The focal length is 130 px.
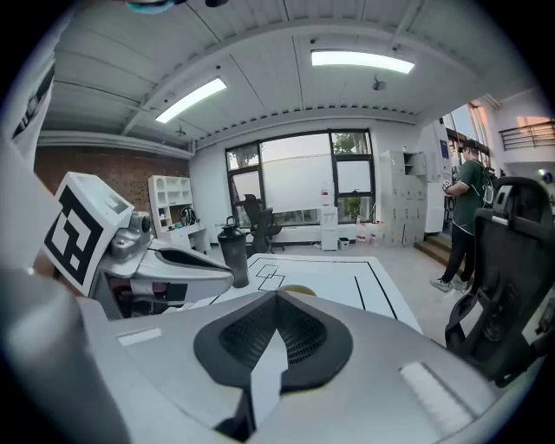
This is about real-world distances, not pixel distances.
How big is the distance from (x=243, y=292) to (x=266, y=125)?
3121 mm

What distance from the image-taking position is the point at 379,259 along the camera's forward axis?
1.745 metres

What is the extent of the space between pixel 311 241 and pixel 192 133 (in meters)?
3.740

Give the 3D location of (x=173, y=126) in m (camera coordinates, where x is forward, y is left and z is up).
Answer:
(1.853, 2.114, 2.015)

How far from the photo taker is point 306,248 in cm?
267.5

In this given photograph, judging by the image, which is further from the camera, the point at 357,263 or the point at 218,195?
the point at 218,195

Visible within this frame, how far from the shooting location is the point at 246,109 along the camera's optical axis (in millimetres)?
2026

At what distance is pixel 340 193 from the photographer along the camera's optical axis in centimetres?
274.3

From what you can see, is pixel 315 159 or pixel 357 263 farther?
pixel 315 159

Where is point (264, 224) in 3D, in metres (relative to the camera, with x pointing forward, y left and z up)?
(1.552, 0.155, 0.012)

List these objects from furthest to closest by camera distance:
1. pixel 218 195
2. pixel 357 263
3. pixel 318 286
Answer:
pixel 218 195 > pixel 357 263 > pixel 318 286

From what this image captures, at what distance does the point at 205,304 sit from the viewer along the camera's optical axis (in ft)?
1.104

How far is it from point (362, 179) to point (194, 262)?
3321 mm

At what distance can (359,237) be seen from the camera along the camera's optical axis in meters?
2.365

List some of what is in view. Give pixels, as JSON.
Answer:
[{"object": "bowl", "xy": [299, 290]}]

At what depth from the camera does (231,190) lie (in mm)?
3258

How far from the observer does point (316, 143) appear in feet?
8.572

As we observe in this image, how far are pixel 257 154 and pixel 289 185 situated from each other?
1.102 metres
